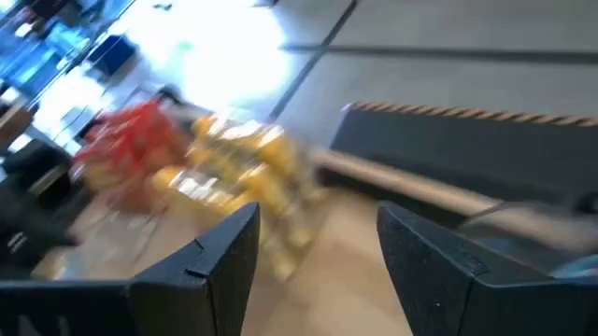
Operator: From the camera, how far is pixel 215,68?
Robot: That's 88.4in.
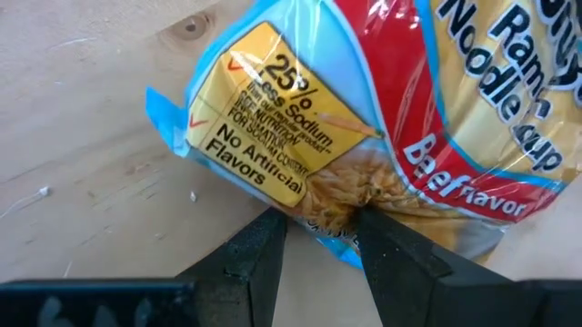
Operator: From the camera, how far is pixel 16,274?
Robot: That's 3.1in.
